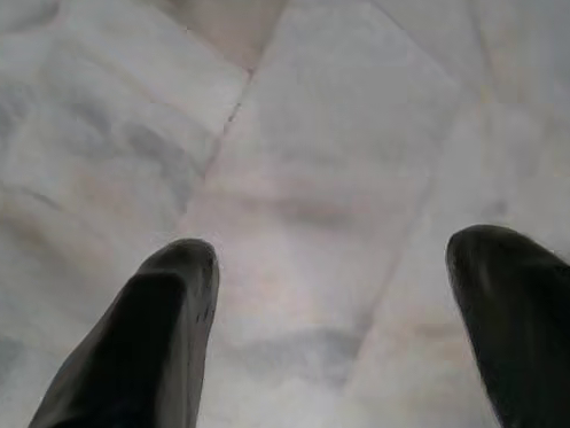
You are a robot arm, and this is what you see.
- please estimate depth for the pale marble floor at (328, 94)
- Approx. 27.3 inches.
- If I drew a straight line from the pale marble floor at (328, 94) to the spot at pixel (377, 119), how long would it be?
- Approx. 3.3 inches.
- Where along the depth axis is the spot at pixel (165, 63), counting from the camera?
- Approx. 25.9 inches.
- Is the spot at pixel (192, 396) nearer to the camera than the spot at pixel (337, 158), or the other way round?
- The spot at pixel (192, 396).
- How far are the spot at pixel (360, 255) and the spot at pixel (165, 63) from each other?
- Approx. 15.5 inches.
- What is the true 3D distance from the spot at pixel (151, 140) to the spot at pixel (337, 158)?
- Approx. 10.6 inches.
